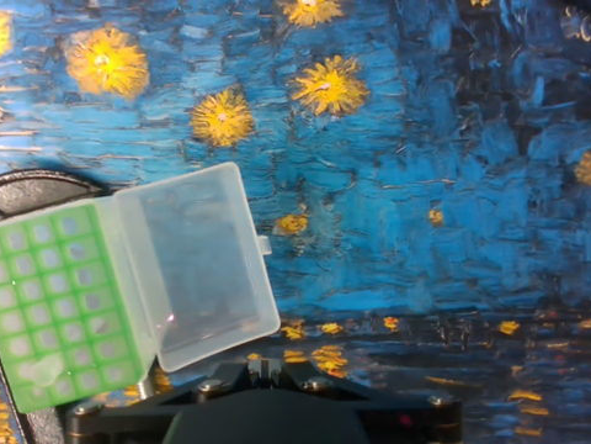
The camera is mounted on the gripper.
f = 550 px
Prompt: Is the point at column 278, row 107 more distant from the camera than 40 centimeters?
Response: Yes

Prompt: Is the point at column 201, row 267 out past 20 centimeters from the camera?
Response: Yes

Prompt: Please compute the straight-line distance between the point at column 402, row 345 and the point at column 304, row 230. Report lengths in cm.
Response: 13.6 centimeters

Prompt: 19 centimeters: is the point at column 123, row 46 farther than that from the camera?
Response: Yes

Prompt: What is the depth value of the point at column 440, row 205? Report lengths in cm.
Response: 49.0 centimeters

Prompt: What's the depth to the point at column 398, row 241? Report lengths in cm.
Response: 49.3 centimeters

